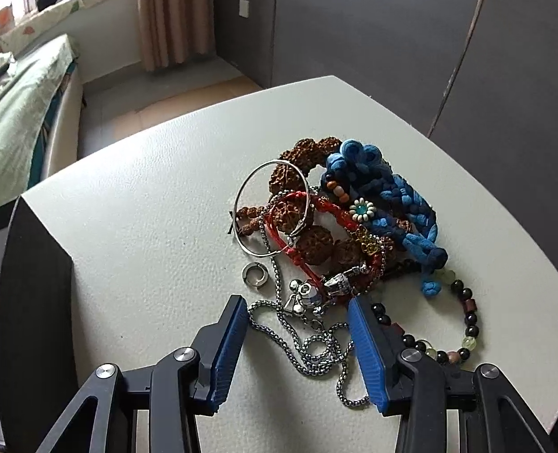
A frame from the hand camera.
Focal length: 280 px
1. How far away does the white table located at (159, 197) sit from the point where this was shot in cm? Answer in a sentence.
The camera is 16.5 cm from the white table located at (159, 197).
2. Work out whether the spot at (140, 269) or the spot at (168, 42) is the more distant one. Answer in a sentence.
The spot at (168, 42) is the farther one.
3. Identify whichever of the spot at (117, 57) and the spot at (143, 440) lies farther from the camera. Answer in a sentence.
The spot at (117, 57) is the farther one.
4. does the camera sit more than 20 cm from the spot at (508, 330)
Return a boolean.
false
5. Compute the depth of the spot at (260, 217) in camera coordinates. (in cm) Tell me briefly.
Roughly 13.8 cm.
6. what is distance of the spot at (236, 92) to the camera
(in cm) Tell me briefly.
112.9 cm, roughly.
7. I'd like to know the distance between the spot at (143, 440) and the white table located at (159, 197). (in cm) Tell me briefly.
~14.0 cm
